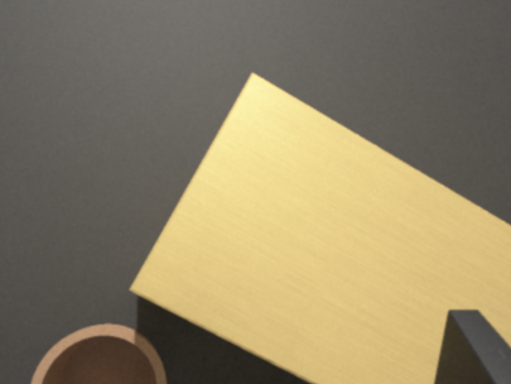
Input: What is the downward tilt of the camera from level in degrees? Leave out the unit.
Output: 73
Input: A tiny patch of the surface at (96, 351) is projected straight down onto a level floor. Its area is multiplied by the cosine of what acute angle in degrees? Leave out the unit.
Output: 0
